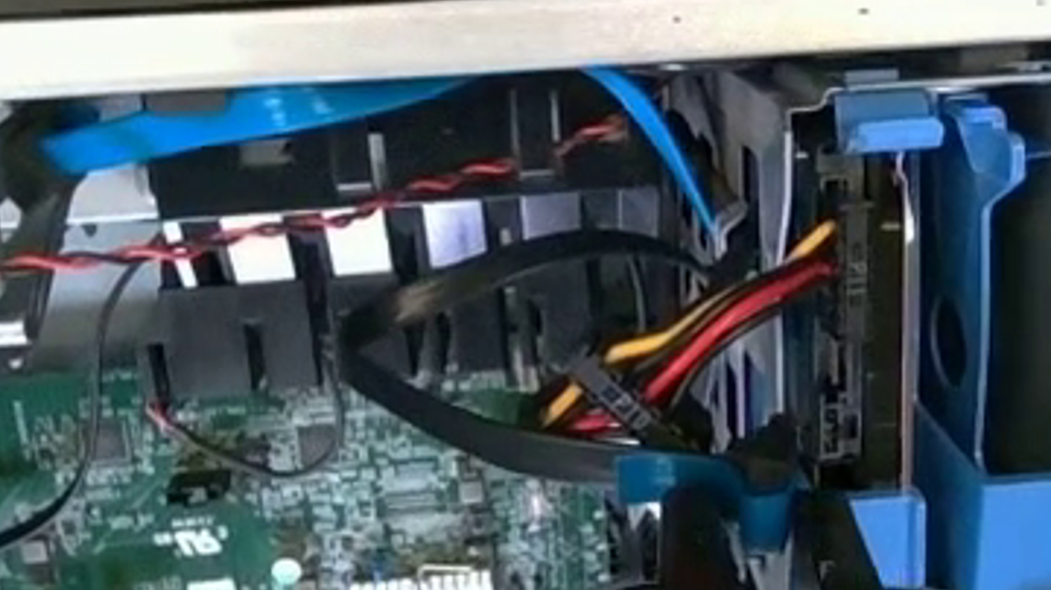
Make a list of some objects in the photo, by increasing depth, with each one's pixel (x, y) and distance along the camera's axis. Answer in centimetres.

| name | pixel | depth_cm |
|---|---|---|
| blue plastic drive bracket | [886, 121] | 18.7 |
| blue plastic drive bracket | [894, 524] | 21.1 |
| blue plastic drive bracket | [982, 162] | 21.7 |

